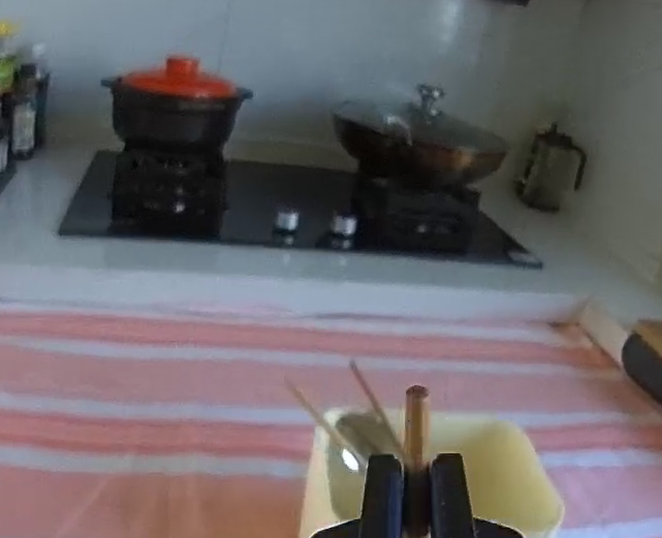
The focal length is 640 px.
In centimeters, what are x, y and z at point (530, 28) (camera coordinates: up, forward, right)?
(55.7, 133.5, 44.0)

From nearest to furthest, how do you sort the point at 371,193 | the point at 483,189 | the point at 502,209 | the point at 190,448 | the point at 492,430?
1. the point at 492,430
2. the point at 190,448
3. the point at 371,193
4. the point at 502,209
5. the point at 483,189

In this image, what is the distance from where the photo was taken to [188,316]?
0.785 meters

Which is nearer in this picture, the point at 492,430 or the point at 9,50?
the point at 492,430

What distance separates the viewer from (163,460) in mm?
547

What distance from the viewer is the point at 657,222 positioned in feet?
3.539

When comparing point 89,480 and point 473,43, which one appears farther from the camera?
point 473,43

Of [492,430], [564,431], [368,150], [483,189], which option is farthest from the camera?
[483,189]

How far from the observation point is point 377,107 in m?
1.109

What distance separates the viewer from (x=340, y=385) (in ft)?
2.326

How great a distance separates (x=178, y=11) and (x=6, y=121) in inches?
15.97

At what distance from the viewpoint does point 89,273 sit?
750 mm

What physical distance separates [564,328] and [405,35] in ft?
2.359

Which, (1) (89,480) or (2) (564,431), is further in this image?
(2) (564,431)

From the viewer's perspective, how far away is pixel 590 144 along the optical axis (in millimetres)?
1291

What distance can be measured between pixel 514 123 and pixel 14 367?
119.5 cm

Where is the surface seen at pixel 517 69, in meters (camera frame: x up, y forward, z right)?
(0.464, 1.372, 0.418)

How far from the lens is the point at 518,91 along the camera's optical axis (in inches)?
54.84

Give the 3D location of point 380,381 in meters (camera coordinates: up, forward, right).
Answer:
(-0.129, 0.726, 0.056)

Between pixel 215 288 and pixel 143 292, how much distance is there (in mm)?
92

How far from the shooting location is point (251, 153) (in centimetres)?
132.9

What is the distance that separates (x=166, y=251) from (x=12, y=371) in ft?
0.918

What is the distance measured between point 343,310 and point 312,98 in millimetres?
623
